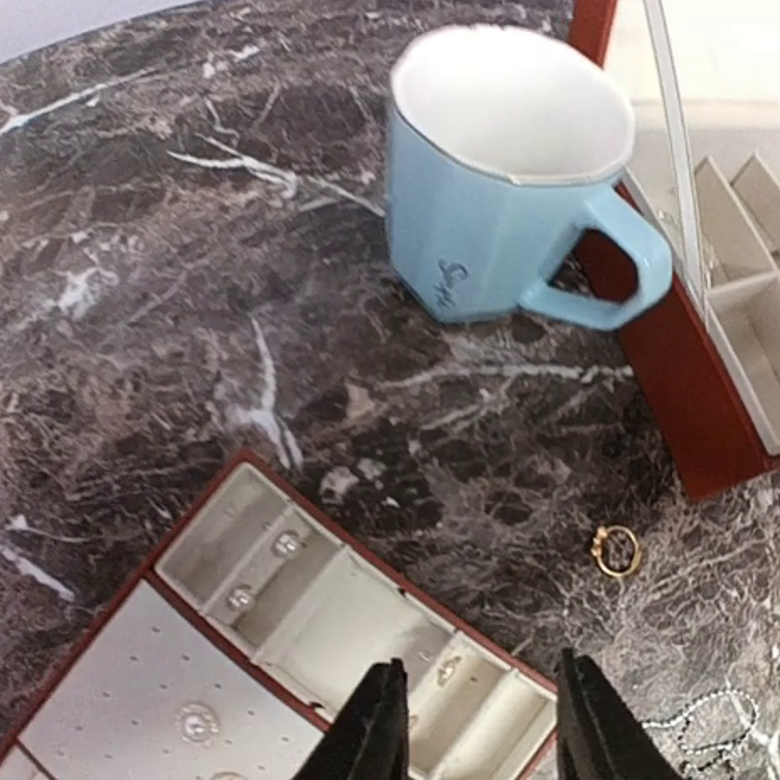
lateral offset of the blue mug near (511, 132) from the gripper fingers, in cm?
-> right: 1.2 cm
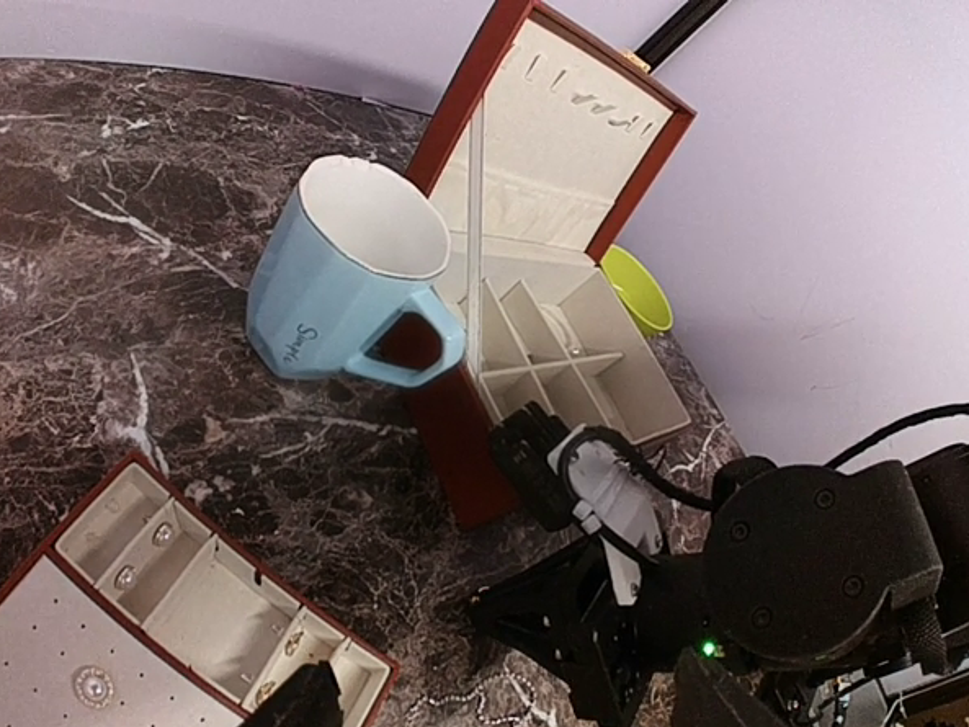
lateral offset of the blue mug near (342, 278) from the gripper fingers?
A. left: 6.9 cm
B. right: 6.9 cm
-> A
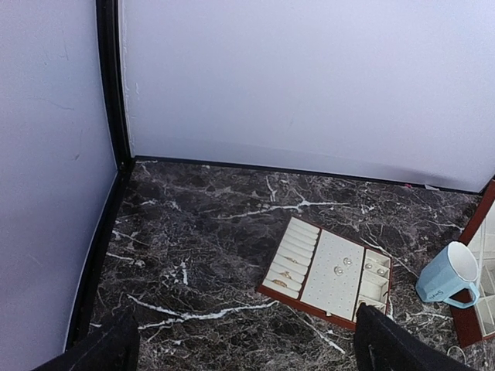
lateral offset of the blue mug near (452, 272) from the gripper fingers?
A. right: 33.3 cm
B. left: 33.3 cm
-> A
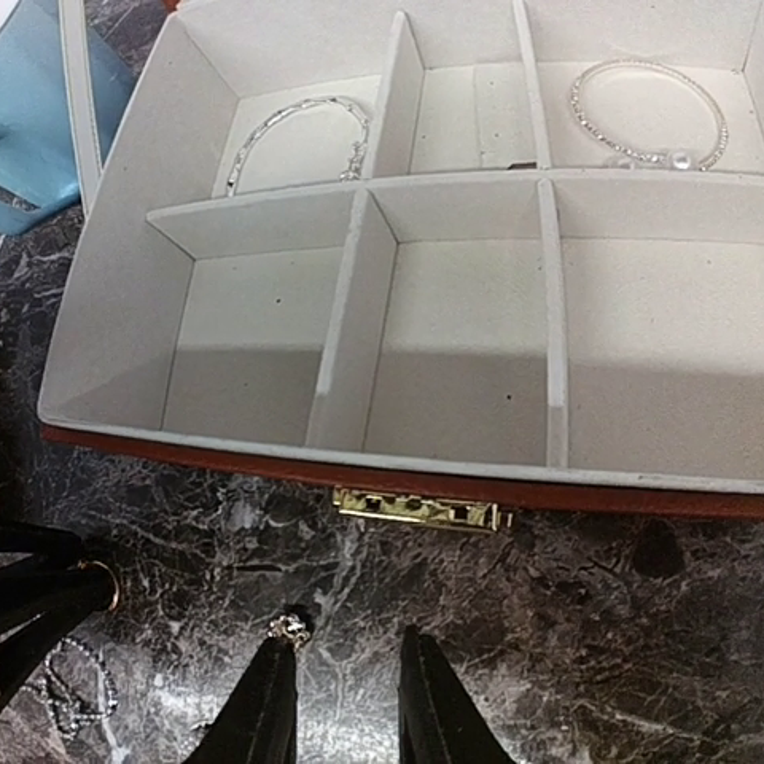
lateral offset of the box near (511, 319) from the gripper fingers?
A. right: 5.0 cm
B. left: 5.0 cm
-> A
